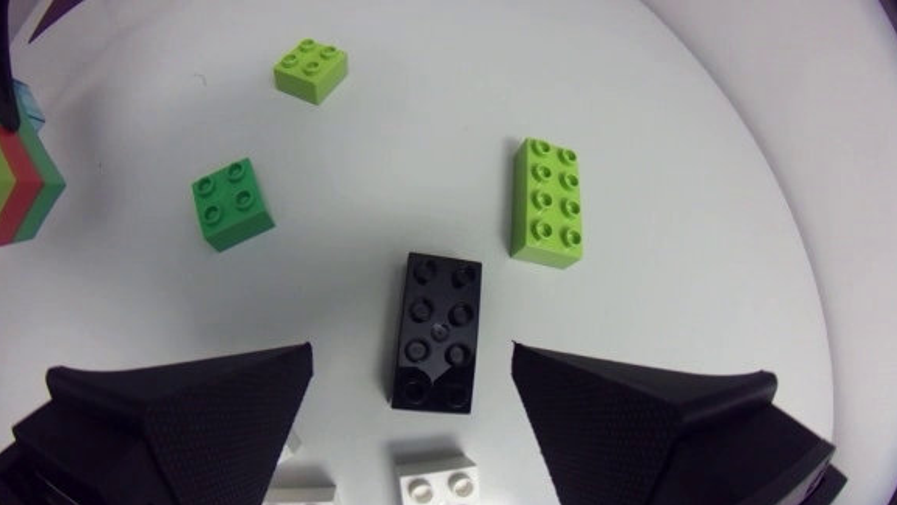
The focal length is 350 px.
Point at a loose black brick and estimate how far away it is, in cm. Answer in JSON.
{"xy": [439, 317], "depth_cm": 13.7}
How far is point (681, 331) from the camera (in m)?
0.174
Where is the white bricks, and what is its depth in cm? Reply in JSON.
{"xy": [437, 498], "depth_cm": 11.6}
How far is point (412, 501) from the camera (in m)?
0.113
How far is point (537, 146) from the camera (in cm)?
16.7
